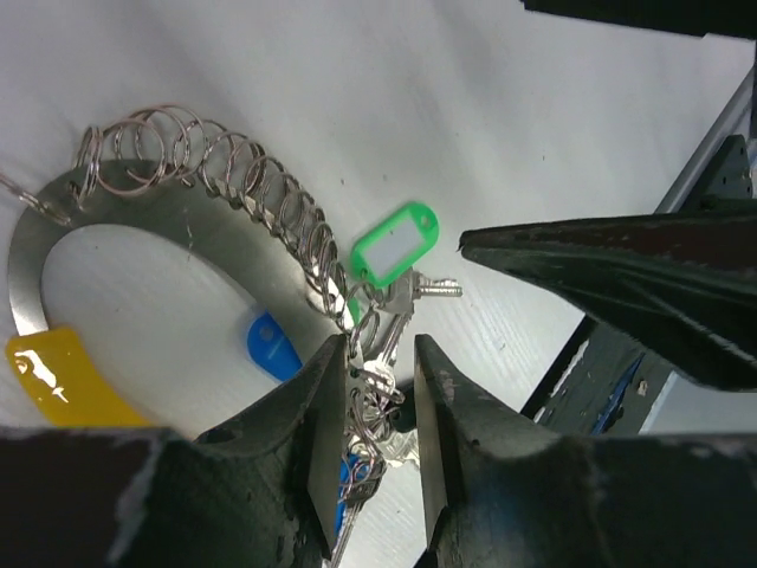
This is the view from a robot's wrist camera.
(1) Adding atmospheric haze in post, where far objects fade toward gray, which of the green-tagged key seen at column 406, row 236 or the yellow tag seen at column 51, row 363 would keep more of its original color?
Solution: the yellow tag
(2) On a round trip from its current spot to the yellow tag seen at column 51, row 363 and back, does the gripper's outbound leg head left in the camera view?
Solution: yes
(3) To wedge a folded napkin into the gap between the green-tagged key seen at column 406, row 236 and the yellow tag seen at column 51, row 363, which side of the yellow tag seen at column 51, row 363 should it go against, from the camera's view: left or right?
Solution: right
